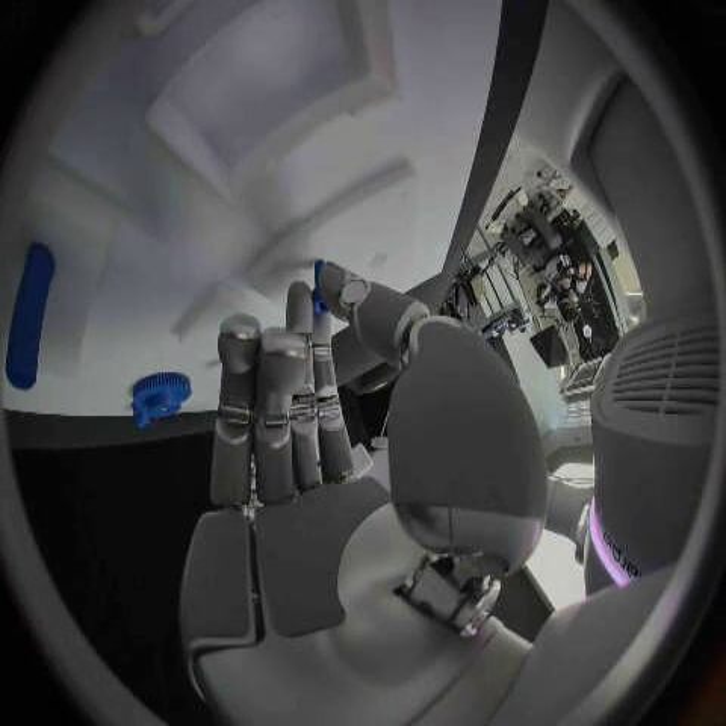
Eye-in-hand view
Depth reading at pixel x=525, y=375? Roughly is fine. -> Maybe 241 centimetres.
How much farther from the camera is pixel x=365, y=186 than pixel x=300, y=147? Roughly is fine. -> Close to 3 centimetres.
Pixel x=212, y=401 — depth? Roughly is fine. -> 25 centimetres, roughly.
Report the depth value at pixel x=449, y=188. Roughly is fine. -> I'd estimate 12 centimetres.
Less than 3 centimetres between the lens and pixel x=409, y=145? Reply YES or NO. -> NO
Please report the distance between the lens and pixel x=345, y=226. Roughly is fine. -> I'd estimate 11 centimetres.
